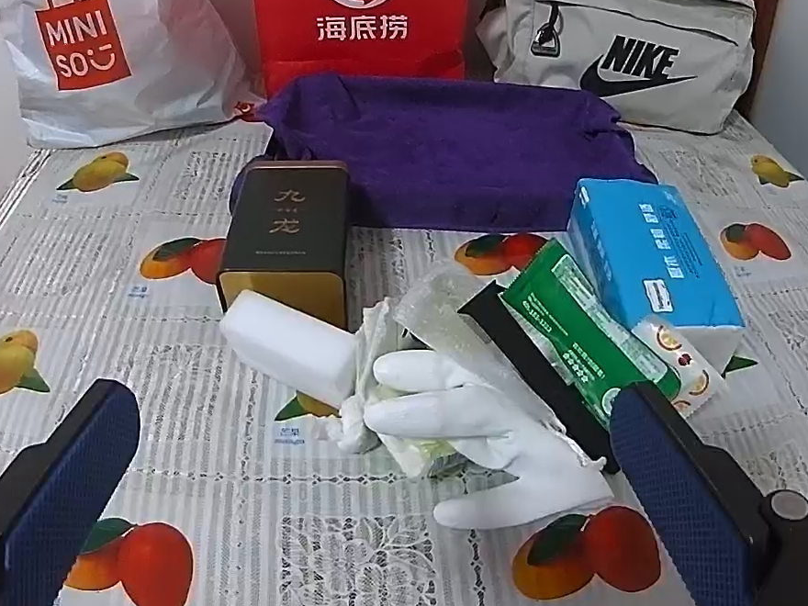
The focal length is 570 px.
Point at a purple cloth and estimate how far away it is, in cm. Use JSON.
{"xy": [465, 155], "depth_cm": 53.5}
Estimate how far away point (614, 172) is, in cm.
49.8
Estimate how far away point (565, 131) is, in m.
0.57
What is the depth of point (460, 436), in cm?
24.6
